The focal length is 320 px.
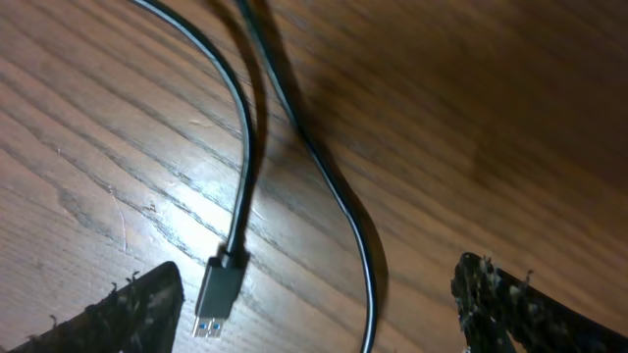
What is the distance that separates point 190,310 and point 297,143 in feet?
0.32

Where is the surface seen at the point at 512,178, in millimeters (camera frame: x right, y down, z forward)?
(77, 1, 120)

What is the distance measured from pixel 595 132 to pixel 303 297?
0.426 feet

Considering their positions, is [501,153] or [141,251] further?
[141,251]

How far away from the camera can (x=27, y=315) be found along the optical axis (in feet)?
0.52

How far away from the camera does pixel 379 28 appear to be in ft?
0.36

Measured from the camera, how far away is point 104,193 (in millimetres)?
135

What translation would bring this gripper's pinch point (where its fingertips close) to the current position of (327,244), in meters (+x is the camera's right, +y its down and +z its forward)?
(0.007, -0.006, 0.039)

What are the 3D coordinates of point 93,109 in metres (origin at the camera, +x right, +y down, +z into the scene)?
(-0.086, -0.026, 0.125)

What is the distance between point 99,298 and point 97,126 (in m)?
0.09

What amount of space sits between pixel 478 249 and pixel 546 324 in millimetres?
73

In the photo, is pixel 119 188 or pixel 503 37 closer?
pixel 503 37

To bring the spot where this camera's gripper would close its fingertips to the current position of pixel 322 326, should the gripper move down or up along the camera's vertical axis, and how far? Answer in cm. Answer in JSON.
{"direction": "down", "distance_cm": 3.5}

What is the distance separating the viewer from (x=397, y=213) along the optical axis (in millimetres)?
128

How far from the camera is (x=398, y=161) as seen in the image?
0.12 meters

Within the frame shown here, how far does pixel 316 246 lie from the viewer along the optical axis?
0.442ft

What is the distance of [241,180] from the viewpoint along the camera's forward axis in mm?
127

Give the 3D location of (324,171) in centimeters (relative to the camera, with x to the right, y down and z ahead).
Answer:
(0.5, -0.2, 12.2)

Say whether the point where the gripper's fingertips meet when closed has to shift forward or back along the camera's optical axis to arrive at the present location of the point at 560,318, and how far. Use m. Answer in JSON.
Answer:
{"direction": "back", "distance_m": 0.036}

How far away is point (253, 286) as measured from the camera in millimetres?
143

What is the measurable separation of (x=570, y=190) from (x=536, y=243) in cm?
2.4

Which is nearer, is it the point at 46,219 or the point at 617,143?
the point at 617,143

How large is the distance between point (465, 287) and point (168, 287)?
0.09 metres

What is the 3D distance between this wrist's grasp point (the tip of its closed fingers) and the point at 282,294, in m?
0.05

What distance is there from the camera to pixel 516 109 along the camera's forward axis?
11.3 cm
